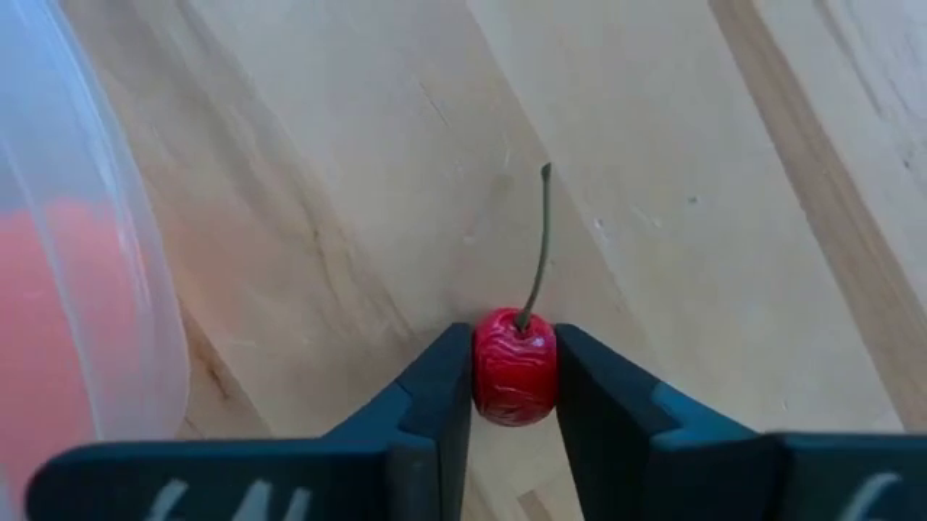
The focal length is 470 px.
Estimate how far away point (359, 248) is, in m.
0.107
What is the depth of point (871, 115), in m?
0.102
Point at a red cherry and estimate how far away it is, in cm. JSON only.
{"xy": [513, 353], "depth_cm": 9.4}
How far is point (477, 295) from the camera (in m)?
0.108
